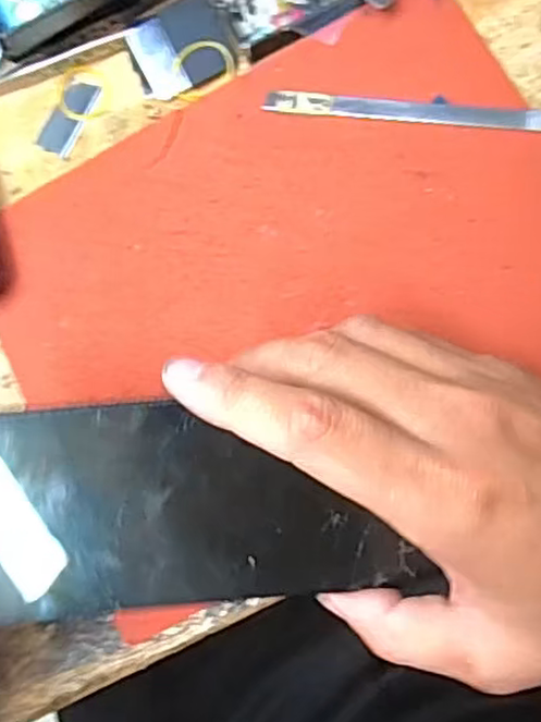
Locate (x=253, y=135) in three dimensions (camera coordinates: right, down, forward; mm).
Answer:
(-8, -102, 322)

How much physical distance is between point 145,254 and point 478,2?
0.618 feet

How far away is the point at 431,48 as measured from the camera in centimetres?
31.7

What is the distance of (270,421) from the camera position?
0.647 ft

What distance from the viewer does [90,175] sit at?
1.094 feet

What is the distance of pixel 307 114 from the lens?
319 mm

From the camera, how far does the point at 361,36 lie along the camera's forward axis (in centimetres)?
32.0

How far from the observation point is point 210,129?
32.5cm

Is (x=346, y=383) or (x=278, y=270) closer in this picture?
(x=346, y=383)

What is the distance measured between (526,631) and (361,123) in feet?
0.701

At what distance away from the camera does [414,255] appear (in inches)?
11.98

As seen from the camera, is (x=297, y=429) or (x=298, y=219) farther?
(x=298, y=219)

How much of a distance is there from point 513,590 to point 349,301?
0.142m

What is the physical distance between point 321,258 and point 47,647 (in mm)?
202

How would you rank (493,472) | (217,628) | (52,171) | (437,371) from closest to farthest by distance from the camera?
1. (493,472)
2. (437,371)
3. (217,628)
4. (52,171)

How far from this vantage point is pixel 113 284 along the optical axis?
1.054ft

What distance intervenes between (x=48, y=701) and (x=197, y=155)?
24.6cm

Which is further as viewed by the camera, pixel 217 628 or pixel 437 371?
pixel 217 628

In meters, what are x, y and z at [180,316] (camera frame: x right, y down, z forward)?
(-0.040, -0.020, 0.315)

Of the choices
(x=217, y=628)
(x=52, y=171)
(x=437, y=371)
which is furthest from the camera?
(x=52, y=171)

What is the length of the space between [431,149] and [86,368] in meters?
0.179

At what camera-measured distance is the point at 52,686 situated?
0.299m

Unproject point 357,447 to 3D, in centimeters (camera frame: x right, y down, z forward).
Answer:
(2.4, 2.3, 19.4)
